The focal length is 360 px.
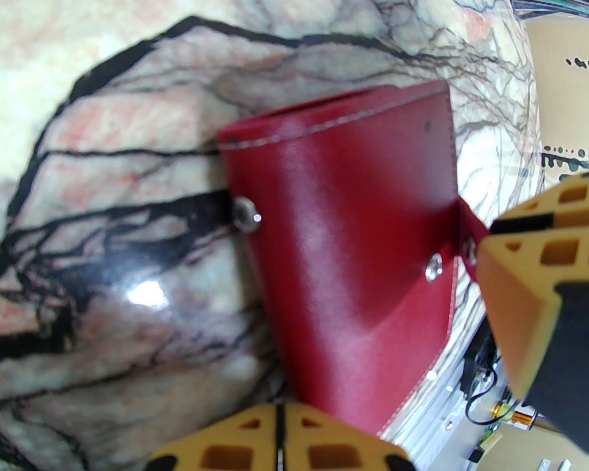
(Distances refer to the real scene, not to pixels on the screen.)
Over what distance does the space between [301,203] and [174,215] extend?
2.5 cm

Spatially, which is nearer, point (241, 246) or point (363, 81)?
point (241, 246)

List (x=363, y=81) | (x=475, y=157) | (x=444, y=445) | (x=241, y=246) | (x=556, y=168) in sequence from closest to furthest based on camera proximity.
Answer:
(x=241, y=246), (x=363, y=81), (x=475, y=157), (x=444, y=445), (x=556, y=168)

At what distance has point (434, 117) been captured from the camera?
0.088m

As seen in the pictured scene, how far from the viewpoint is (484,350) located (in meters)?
0.248

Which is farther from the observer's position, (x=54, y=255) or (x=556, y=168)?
(x=556, y=168)

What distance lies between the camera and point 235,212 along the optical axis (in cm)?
6.5

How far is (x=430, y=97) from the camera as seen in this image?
0.086m

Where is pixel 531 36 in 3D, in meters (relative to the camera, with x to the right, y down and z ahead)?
(0.351, -0.291, 0.360)

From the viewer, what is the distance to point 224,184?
7.3cm

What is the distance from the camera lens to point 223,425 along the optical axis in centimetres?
7.2

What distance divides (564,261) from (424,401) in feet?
0.538

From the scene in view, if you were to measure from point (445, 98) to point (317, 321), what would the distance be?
72 millimetres

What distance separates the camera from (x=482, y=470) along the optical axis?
2.089 m

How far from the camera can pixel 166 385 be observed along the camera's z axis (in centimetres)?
7.0

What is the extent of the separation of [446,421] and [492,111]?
0.247 m

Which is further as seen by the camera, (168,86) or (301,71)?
(301,71)

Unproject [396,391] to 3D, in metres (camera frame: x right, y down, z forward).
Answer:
(0.036, 0.054, 0.112)

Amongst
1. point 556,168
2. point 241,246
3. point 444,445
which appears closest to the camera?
point 241,246

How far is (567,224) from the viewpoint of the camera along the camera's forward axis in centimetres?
6.8

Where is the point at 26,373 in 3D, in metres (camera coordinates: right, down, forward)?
(-0.050, 0.026, 0.048)

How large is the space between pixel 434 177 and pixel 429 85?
0.026 m

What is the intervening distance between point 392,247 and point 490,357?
253 millimetres
